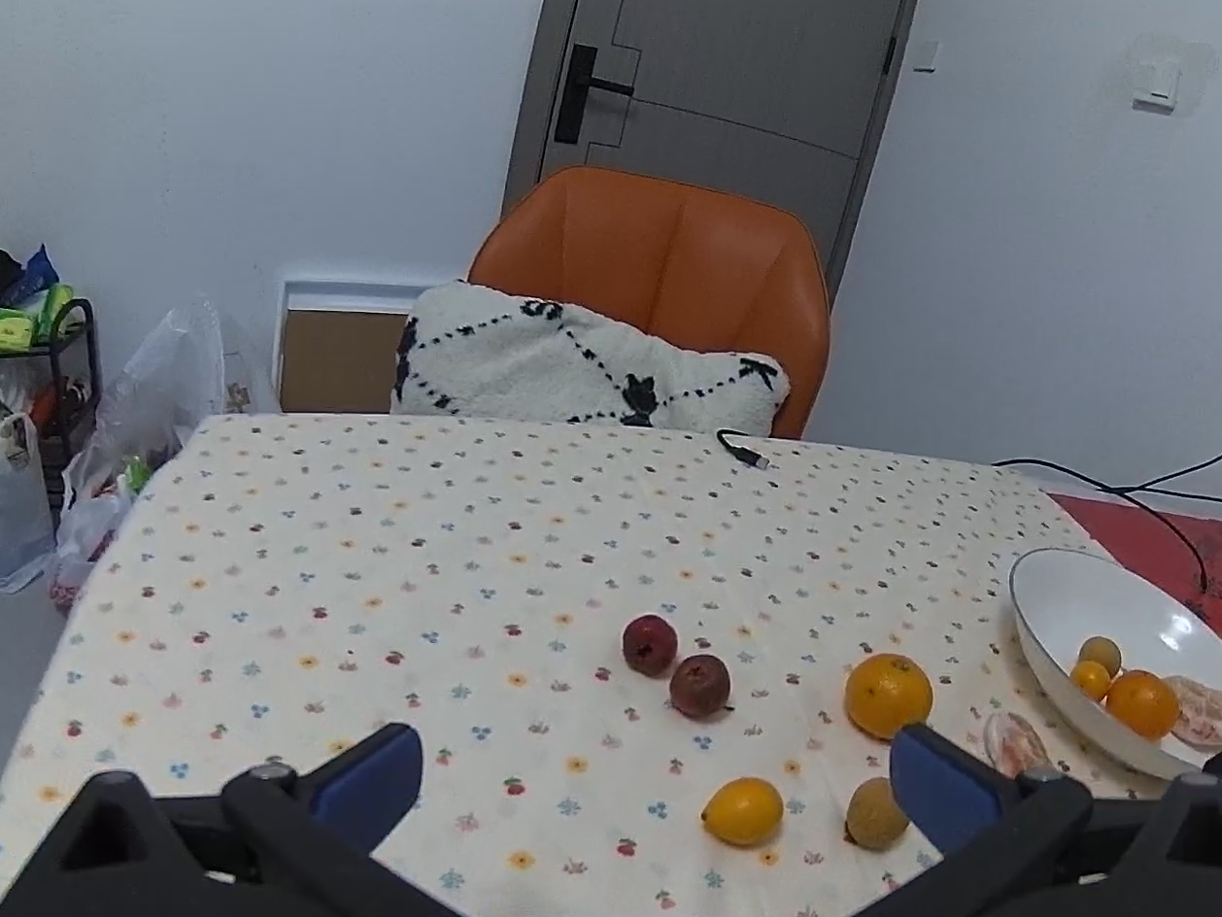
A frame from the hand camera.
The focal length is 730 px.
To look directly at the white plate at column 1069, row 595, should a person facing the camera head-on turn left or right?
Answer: left
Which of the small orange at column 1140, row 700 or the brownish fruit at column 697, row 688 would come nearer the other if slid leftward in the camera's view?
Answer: the small orange
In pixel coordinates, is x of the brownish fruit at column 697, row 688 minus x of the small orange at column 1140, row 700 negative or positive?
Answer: negative
